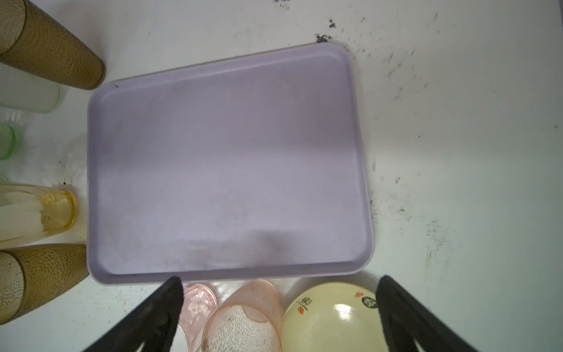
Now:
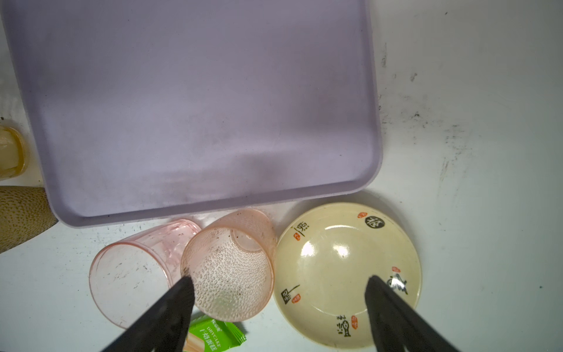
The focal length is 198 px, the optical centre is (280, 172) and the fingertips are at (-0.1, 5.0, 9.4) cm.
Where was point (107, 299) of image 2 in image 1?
out of view
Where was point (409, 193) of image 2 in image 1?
[400, 277]
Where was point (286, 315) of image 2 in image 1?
out of view
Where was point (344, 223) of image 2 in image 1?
[343, 302]
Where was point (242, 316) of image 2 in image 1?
out of view
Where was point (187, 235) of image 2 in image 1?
[205, 302]
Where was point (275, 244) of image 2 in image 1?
[282, 317]
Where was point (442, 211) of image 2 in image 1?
[429, 296]
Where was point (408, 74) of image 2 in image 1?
[393, 178]
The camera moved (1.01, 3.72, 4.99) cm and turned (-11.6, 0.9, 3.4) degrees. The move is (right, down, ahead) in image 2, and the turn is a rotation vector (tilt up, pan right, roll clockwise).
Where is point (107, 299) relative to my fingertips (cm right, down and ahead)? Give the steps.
Match in image 1: out of view, so can't triangulate
Depth ≈ 17.3 cm
Right of the camera ≈ -15.2 cm
Down from the camera ≈ 10.4 cm
From the fingertips = (right, down, depth) − fingertips = (-15.2, 10.4, 17.3) − (-0.1, 5.0, 9.4) = (-15.1, 5.4, 7.9) cm
Would closing now pinch that exact spot? no
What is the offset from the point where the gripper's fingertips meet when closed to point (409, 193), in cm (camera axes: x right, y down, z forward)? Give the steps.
Match in image 1: (400, 277)
Lens distortion: small, but non-square pixels can throw off triangulation
Depth ≈ 20.2 cm
Right of the camera ≈ 13.2 cm
Down from the camera ≈ 1.9 cm
From the fingertips = (right, down, depth) − fingertips = (13.2, 1.9, 20.2) − (-0.1, 5.0, 9.4) = (13.3, -3.1, 10.8) cm
Would closing now pinch that exact spot? no
